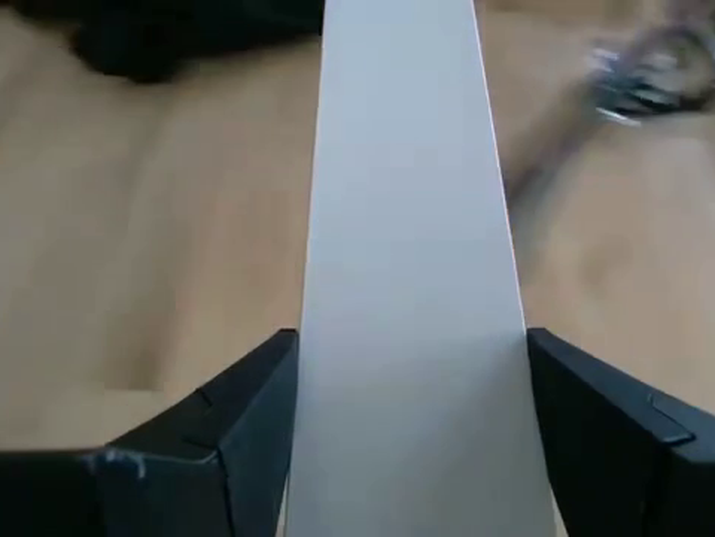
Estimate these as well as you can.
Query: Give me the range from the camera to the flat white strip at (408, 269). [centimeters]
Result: It's roughly 9.9 cm from the lens.
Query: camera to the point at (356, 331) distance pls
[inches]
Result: 3.8 in, roughly.
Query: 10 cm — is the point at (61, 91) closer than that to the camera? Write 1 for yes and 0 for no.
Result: 0
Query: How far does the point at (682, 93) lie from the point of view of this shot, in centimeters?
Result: The depth is 28.7 cm.
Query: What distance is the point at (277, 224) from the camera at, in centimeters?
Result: It's 23.4 cm away.
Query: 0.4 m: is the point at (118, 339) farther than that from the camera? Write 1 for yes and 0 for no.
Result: 0
